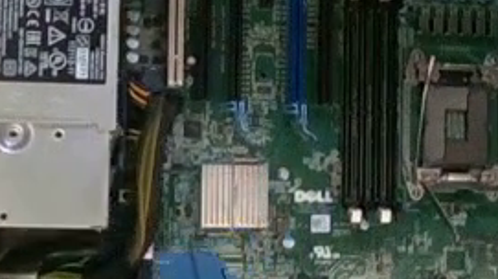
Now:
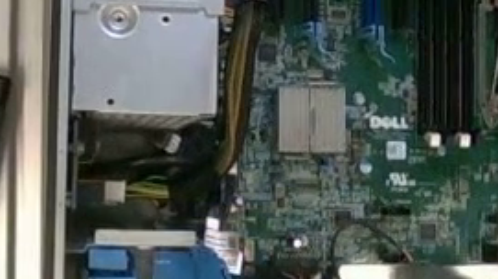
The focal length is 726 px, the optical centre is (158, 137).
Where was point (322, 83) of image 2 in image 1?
[246, 159]
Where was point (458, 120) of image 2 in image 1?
[382, 193]
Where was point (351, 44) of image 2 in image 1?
[277, 119]
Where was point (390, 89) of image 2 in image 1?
[315, 163]
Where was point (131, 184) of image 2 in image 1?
[43, 274]
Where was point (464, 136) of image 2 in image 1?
[384, 212]
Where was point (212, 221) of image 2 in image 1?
out of view
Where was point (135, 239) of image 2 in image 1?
out of view
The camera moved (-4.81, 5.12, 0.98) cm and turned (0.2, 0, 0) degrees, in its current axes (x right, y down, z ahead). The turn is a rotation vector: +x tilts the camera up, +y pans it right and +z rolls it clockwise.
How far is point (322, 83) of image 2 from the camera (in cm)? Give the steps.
In image 1: (246, 159)
Lens distortion: small
Without the rotation = (246, 159) rotated by (-0.2, 0, 0) degrees = (246, 162)
Disparity in y = 162 - 83 = 79 px
Pixels from centre = 162 - 137 = 25 px
Depth = (focal length * move down - pixels from centre * move ahead) / disparity = (726 * 5.12 - 25 * 0.98) / 79 = (3717.12 - 24.5) / 79 = 3692.62 / 79 = 46.7 cm
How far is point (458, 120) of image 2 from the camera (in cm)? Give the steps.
In image 1: (382, 193)
Lens distortion: small
Without the rotation = (382, 193) rotated by (-0.2, 0, 0) degrees = (382, 196)
Disparity in x = 382 - 458 = -76 px
Pixels from centre = 382 - 158 = 224 px
Depth = (focal length * move right - pixels from centre * move ahead) / disparity = (726 * (-4.81) - 224 * 0.98) / (-76) = (-3492.06 - 219.52) / (-76) = -3711.58 / (-76) = 48.8 cm
